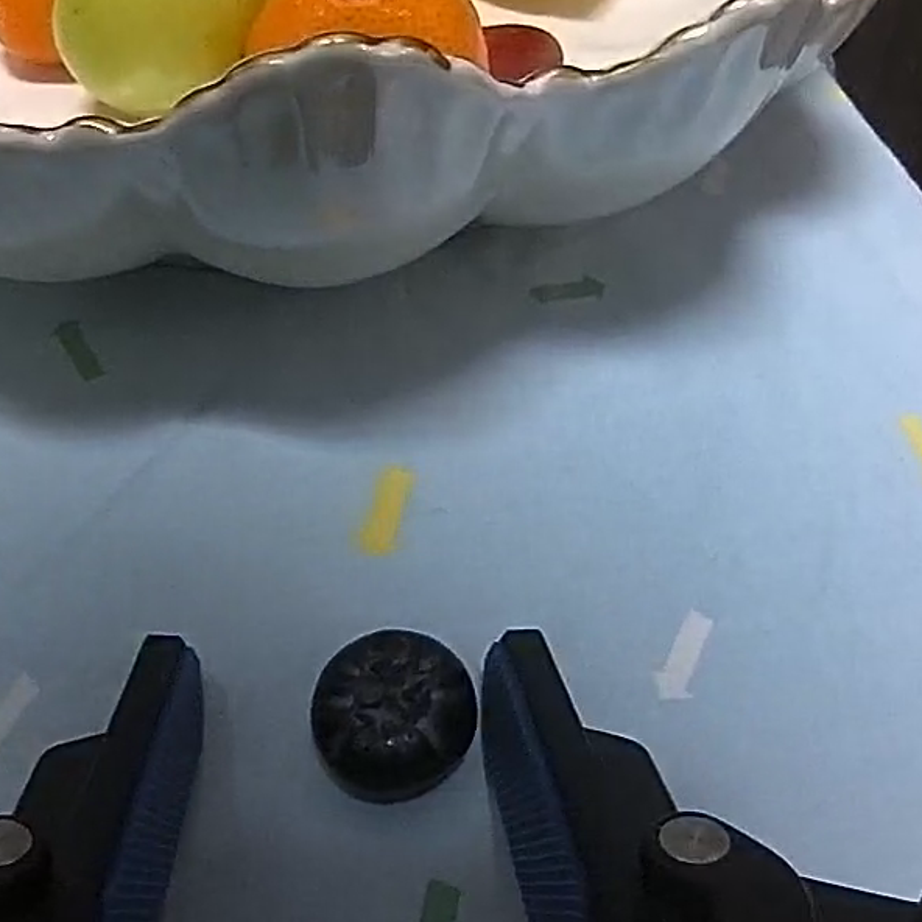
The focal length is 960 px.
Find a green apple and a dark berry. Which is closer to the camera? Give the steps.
Green apple: pixel (161, 3), depth ≈ 17.1 cm
Dark berry: pixel (393, 712), depth ≈ 11.3 cm
Depths: 11.3 < 17.1
Closer to the camera: dark berry
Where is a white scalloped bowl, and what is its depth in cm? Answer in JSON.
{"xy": [296, 193], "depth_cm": 11.7}
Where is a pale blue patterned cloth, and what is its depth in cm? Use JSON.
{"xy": [326, 458], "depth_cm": 15.2}
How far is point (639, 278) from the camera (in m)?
0.17
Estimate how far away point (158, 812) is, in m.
0.09
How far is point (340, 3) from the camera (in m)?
0.16
